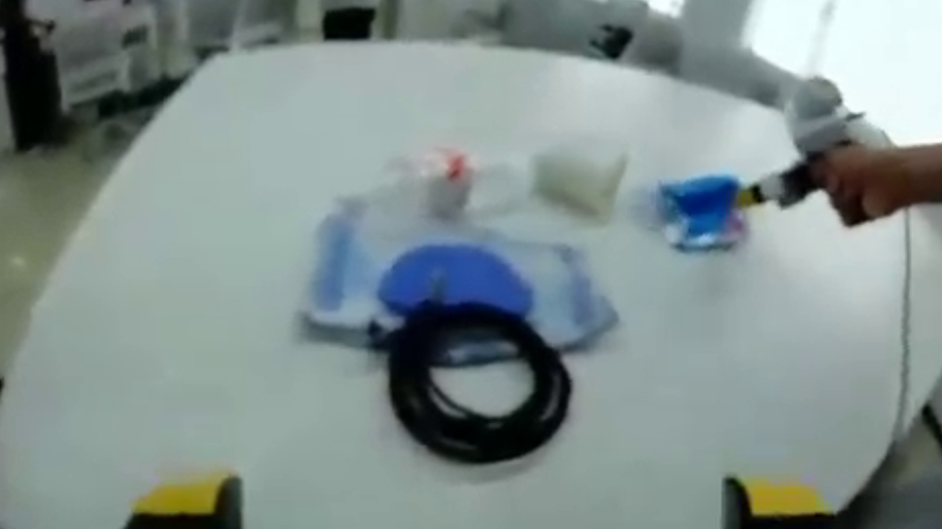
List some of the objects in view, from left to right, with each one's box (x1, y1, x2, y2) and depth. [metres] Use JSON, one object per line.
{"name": "black coiled cable", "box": [378, 302, 572, 464], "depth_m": 0.224}
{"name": "blue oval object", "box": [378, 243, 533, 317], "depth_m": 0.315}

